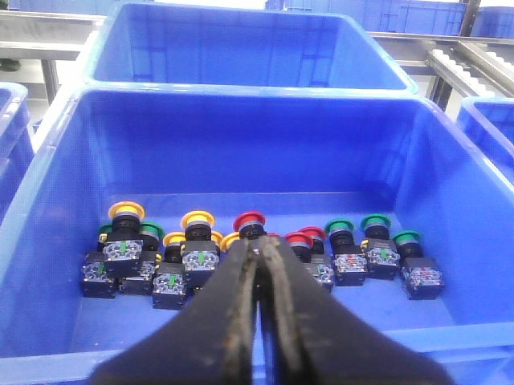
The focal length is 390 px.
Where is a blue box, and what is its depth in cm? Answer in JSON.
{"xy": [150, 43], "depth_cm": 73.3}
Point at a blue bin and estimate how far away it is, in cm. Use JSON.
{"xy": [306, 160], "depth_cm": 53.9}
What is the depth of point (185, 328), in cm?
7.3
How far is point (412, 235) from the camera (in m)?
0.489
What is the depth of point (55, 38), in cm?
102.4
